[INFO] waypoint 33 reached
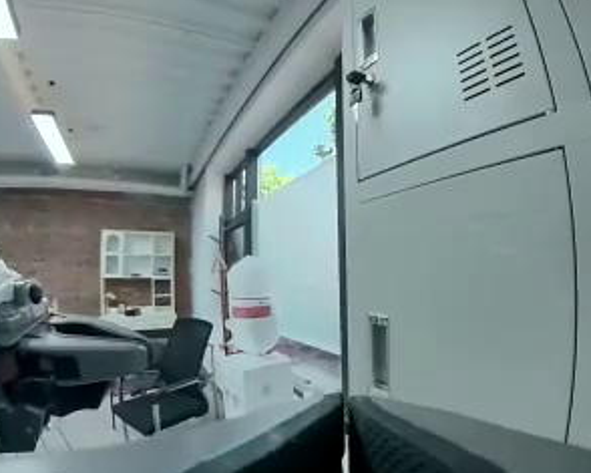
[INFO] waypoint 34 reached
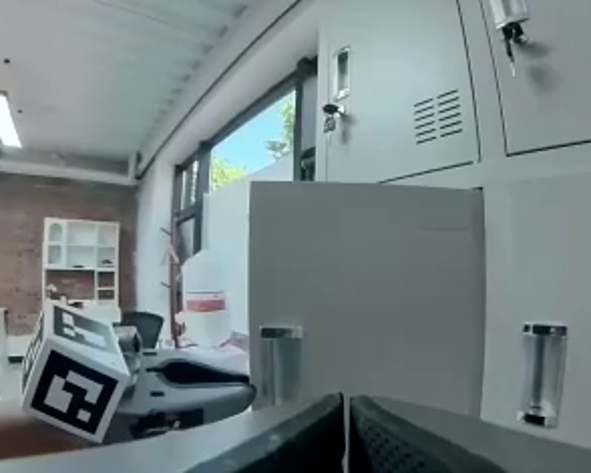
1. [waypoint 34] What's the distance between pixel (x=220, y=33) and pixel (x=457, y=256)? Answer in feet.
Pixel (x=220, y=33) and pixel (x=457, y=256) are 8.0 feet apart.
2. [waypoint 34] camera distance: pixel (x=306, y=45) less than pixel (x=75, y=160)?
yes
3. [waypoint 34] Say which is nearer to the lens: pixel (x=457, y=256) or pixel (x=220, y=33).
Depth-wise, of pixel (x=457, y=256) and pixel (x=220, y=33), the nearer is pixel (x=457, y=256).
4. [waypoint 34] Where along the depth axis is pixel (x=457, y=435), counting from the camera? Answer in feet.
The distance between the lens and pixel (x=457, y=435) is 0.2 feet.
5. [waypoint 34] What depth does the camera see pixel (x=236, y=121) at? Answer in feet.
The photo places pixel (x=236, y=121) at a depth of 8.8 feet.
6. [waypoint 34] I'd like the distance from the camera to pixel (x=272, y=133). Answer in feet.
The camera sees pixel (x=272, y=133) at a depth of 7.5 feet.
